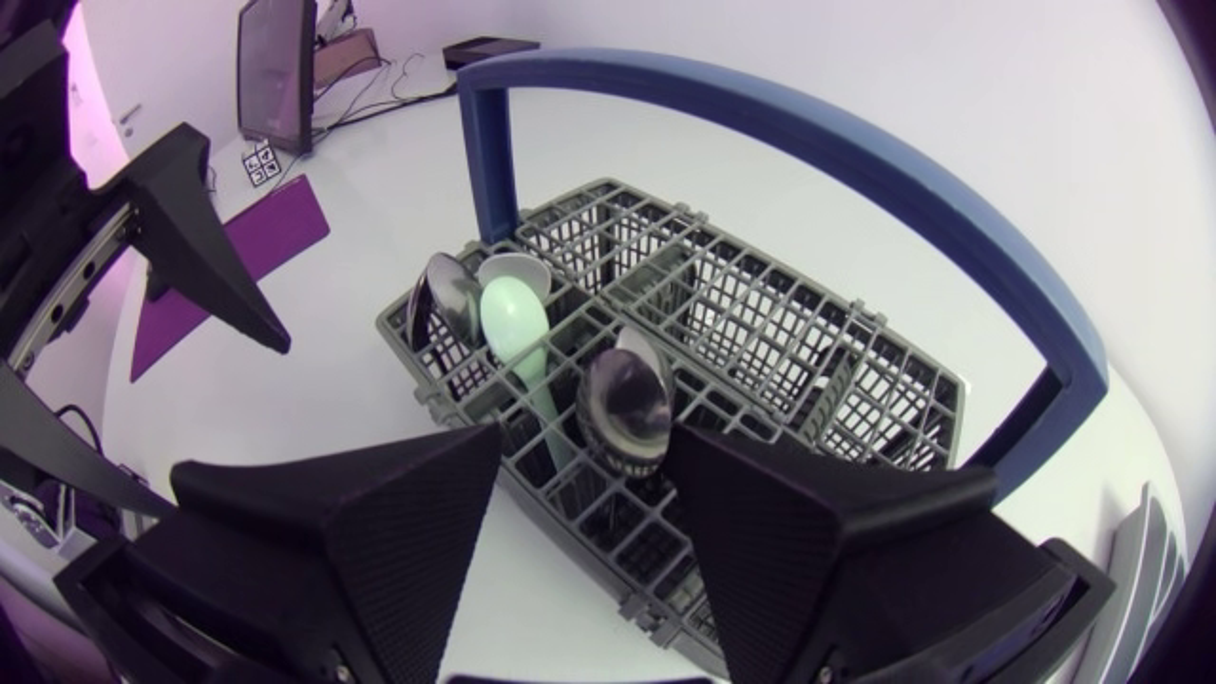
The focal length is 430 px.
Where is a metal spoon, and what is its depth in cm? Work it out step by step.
Position in the image: (453, 284)
Edge pixels: (442, 253), (476, 346)
Apparent size = sqrt((476 - 442)^2 + (346 - 253)^2) = 99 px
Real size: about 3.6 cm
Depth = focal length * real size / apparent size = 430 * 3.6 / 99 = 15.6 cm
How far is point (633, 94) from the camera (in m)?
0.089
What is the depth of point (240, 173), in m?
0.634
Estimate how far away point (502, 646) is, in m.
0.177
